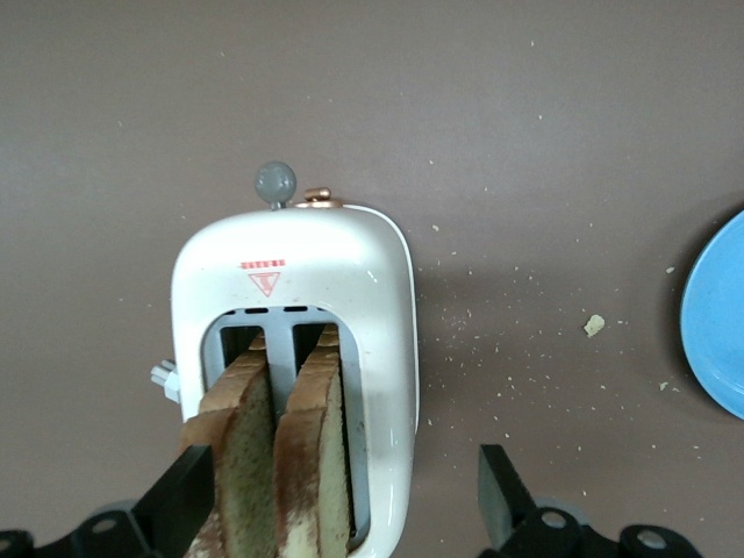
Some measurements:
Measured at the fingertips, my distance to the white toaster seen at [305, 350] is 10.4 centimeters.
